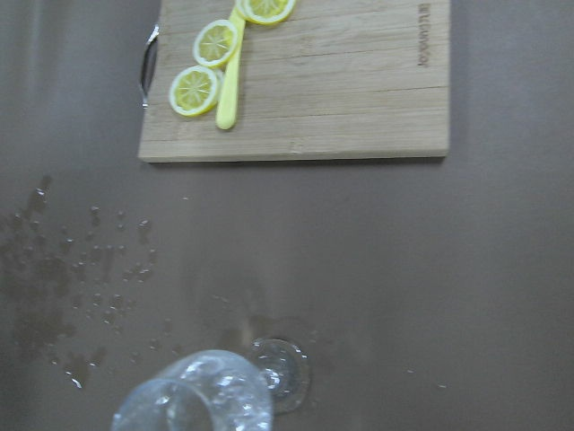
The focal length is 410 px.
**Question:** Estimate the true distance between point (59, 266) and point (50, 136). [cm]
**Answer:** 17.0 centimetres.

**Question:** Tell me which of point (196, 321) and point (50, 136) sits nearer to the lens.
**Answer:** Point (196, 321).

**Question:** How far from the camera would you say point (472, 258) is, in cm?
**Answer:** 37.1 centimetres.

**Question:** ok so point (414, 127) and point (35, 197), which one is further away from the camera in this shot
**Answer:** Point (35, 197).

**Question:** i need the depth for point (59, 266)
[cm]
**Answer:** 48.7 centimetres.

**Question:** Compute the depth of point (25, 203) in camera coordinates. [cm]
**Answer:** 52.0 centimetres.

